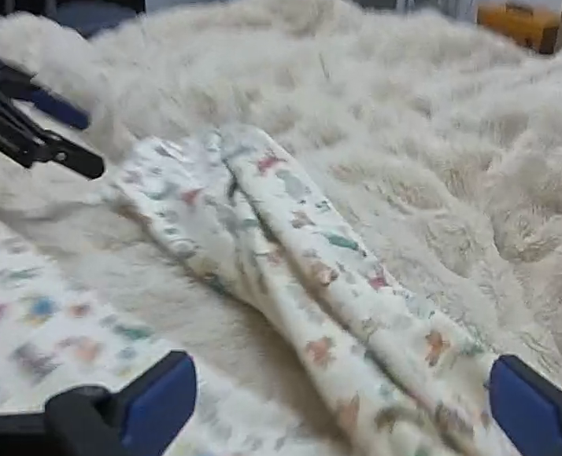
Operator: is pixel column 105, row 21 nearer to camera compared to the orange box
(Y/N)
Robot: N
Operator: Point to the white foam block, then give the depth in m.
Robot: This photo doesn't show any white foam block.
Operator: Tell me the distance between the camera and pixel column 0, row 274. Use a full sentence.
Robot: Pixel column 0, row 274 has a depth from the camera of 0.288 m.
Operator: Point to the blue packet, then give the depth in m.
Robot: I'd need a view that shows the blue packet, and this one doesn't.
Operator: Need to know the nearer one: pixel column 413, row 209 or pixel column 326, row 417. Use a full sentence.
Robot: Of the two, pixel column 413, row 209 and pixel column 326, row 417, the one nearest the camera is pixel column 326, row 417.
Operator: Does the photo show a fluffy cream blanket? (Y/N)
Robot: Y
